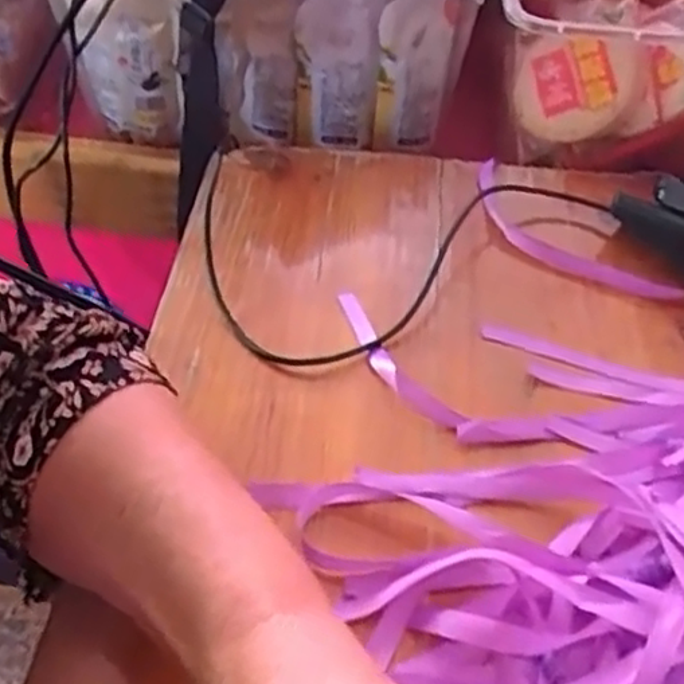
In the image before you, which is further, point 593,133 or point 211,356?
point 593,133

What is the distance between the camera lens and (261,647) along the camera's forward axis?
0.204m

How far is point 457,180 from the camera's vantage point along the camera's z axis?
20.87 inches

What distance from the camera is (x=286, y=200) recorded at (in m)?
0.510

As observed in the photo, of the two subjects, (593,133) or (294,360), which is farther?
(593,133)

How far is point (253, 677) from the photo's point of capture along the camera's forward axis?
7.78 inches

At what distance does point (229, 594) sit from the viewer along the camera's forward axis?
21.9 cm

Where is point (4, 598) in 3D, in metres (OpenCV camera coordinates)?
(-0.436, 0.331, 1.123)

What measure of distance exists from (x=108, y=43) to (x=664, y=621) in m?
0.484

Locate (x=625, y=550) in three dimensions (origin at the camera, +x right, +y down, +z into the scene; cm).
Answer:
(11.4, 8.3, 33.9)

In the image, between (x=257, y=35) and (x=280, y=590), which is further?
(x=257, y=35)

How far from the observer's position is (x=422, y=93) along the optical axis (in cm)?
57.7

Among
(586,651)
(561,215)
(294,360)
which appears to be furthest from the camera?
(561,215)

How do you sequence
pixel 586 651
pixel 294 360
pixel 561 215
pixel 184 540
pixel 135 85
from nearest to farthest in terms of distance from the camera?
pixel 184 540
pixel 586 651
pixel 294 360
pixel 561 215
pixel 135 85

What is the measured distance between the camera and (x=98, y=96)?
596 millimetres

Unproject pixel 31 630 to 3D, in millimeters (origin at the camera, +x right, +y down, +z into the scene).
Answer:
(-392, 364, 1099)

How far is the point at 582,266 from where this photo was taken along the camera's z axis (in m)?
0.465

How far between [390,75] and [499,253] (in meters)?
0.155

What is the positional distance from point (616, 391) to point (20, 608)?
0.951 m

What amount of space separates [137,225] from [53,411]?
32.3 cm

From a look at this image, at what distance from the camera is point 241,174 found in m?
0.528

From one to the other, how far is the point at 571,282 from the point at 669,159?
125 mm

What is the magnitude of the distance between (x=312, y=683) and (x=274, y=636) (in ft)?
0.060
